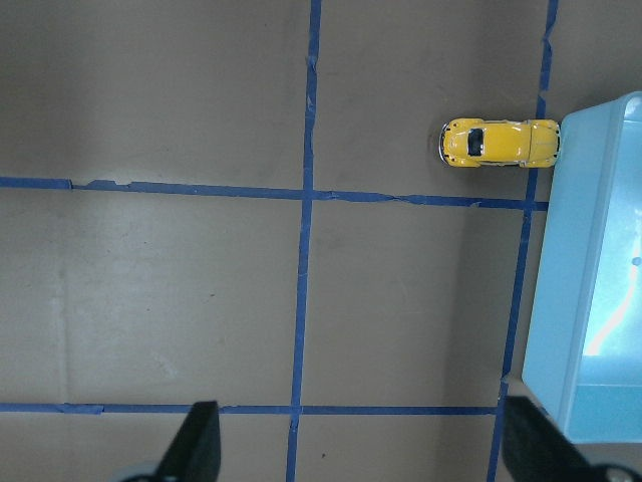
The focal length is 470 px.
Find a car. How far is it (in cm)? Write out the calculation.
Location: (471, 143)
Edges: (439, 143), (559, 143)
Apparent size = 559 - 439 = 120 px
Actual size ≈ 11.7 cm
Distance = focal length * actual size / apparent size = 470 * 11.7 / 120 = 45.8 cm
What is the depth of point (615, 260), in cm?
51.6
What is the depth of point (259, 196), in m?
0.48
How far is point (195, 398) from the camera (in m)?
0.51
